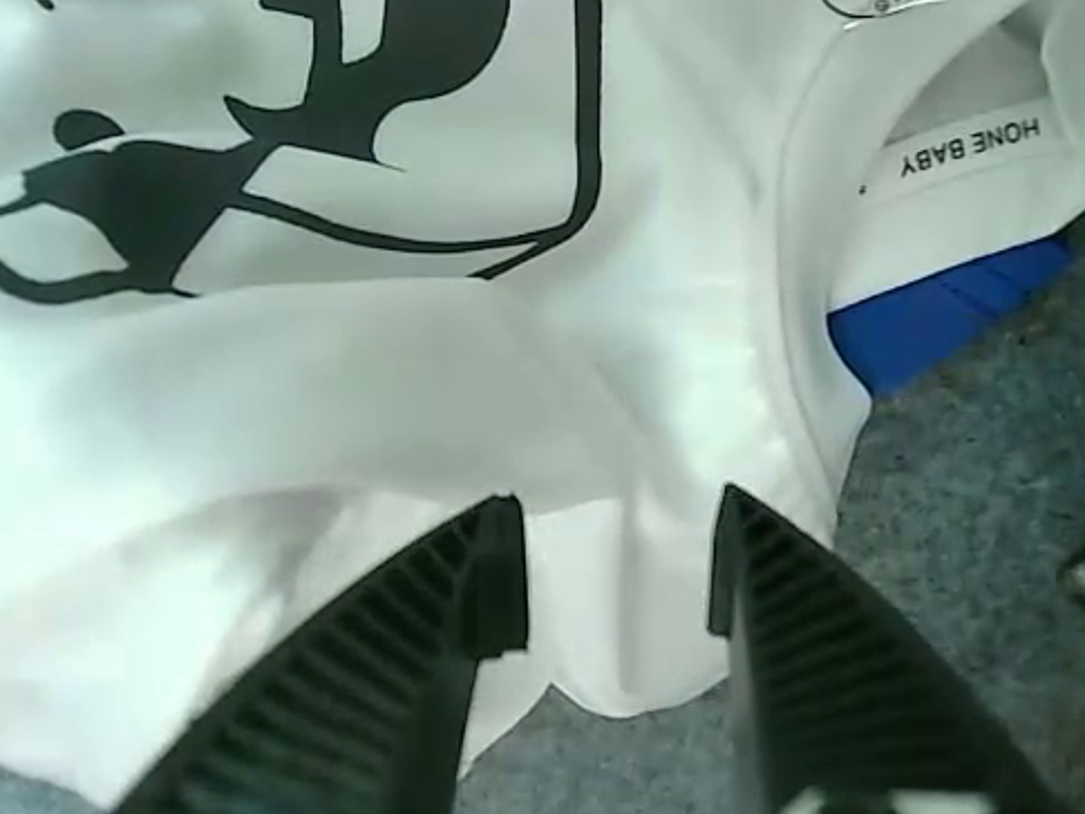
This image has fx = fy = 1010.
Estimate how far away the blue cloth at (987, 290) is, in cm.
19.1
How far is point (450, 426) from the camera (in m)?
0.140
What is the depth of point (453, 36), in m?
0.178
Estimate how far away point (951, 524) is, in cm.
22.2
